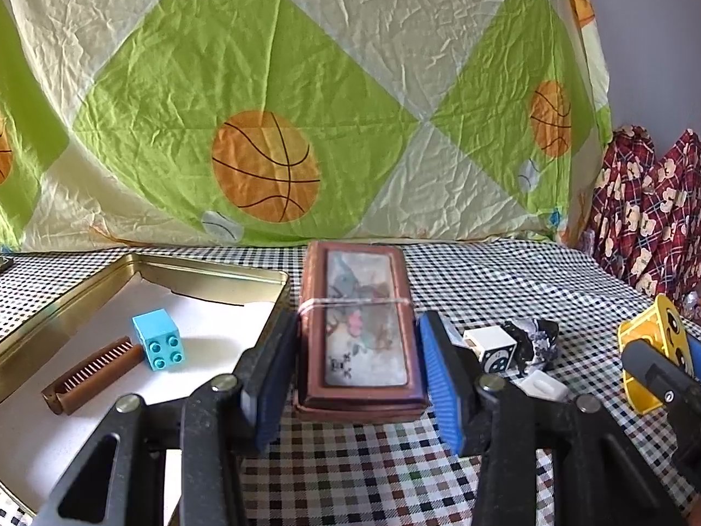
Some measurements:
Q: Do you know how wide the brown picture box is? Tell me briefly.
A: Width-wise, the brown picture box comes in at 1.5 inches.
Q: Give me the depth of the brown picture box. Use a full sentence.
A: In this image, the depth of the brown picture box is roughly 3.9 inches.
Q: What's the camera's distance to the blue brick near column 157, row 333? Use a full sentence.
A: The distance from the camera to the blue brick near column 157, row 333 comes out to 8.5 inches.
